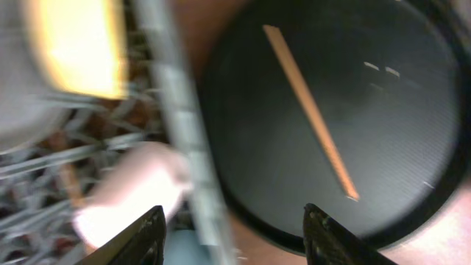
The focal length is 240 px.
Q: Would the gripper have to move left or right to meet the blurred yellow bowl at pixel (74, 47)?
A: Left.
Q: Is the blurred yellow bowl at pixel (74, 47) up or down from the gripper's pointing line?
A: Up.
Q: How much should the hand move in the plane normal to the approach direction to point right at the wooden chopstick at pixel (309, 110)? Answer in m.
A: Right by 0.093 m, then down by 0.036 m.
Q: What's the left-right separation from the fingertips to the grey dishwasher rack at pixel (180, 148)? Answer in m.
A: Left by 0.053 m.
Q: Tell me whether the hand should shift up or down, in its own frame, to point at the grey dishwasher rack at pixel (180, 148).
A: Down.
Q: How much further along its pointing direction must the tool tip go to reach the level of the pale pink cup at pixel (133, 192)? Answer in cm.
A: 8.3 cm.
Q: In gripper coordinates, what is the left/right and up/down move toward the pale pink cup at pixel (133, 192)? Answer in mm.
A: Left by 83 mm, then down by 58 mm.
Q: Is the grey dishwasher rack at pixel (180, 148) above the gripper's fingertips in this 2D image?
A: Yes.
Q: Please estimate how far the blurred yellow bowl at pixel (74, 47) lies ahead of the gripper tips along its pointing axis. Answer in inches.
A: 4.1 in.
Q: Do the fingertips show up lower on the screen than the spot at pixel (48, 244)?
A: No.
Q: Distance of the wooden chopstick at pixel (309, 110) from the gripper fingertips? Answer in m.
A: 0.236 m.
